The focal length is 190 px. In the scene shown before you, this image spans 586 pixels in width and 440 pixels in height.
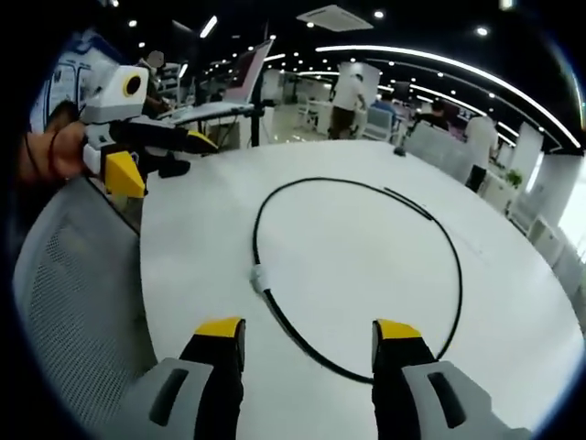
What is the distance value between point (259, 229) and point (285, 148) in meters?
0.425

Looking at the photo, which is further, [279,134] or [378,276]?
[279,134]

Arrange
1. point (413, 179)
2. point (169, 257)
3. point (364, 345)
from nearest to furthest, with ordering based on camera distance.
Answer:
point (364, 345)
point (169, 257)
point (413, 179)

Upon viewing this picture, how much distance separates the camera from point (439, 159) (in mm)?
884

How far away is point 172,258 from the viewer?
23.1 cm

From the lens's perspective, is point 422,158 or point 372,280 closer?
point 372,280

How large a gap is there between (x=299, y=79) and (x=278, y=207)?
6276 mm

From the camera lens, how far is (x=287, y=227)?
0.311 m

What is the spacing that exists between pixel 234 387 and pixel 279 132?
4515 mm

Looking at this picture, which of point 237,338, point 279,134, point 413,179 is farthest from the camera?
point 279,134

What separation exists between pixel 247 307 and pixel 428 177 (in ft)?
2.603

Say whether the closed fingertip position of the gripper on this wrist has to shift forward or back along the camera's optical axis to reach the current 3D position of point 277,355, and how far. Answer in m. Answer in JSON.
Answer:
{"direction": "forward", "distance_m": 0.036}

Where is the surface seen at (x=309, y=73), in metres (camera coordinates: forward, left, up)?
(4.662, -0.269, 4.847)

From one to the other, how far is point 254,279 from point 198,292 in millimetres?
72

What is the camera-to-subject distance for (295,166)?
1.680ft

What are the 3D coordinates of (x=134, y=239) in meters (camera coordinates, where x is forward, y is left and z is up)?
(0.246, 0.292, -0.019)

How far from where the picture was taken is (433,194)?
1.700ft

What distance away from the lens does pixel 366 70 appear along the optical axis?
3871 millimetres

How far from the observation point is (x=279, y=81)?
4.566m

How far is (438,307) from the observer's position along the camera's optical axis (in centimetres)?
21.3

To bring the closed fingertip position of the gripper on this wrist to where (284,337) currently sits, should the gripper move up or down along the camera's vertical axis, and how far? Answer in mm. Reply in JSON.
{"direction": "down", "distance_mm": 50}

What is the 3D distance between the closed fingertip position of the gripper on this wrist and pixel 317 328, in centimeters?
7.9

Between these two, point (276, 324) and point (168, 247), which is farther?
point (168, 247)

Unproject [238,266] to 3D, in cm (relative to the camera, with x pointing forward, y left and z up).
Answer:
(24.1, 8.2, -4.9)

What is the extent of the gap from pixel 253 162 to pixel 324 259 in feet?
1.200

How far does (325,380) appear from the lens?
0.471 ft

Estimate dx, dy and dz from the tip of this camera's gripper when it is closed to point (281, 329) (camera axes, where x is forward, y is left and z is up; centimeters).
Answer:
(5.9, 2.5, -4.4)
